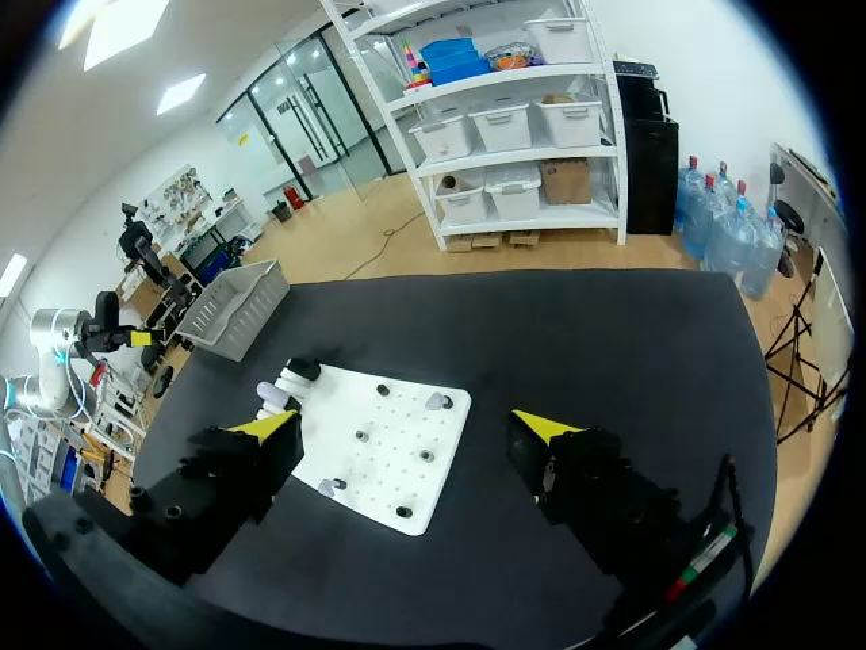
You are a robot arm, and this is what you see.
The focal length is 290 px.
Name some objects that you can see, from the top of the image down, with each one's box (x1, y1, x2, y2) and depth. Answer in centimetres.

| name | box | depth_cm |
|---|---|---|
| white storage bin | [534, 95, 602, 148] | 91.0 |
| white storage bin | [468, 98, 532, 152] | 109.3 |
| white storage bin | [409, 108, 472, 161] | 126.1 |
| white metal shelf | [418, 134, 617, 176] | 110.2 |
| brown cardboard box | [540, 158, 591, 204] | 131.9 |
| white storage bin | [486, 162, 541, 221] | 135.6 |
| white storage bin | [434, 169, 490, 225] | 155.6 |
| white metal shelf | [440, 198, 618, 236] | 130.1 |
| gray plastic basket | [177, 260, 290, 362] | 67.3 |
| white pegboard | [275, 364, 471, 536] | 27.9 |

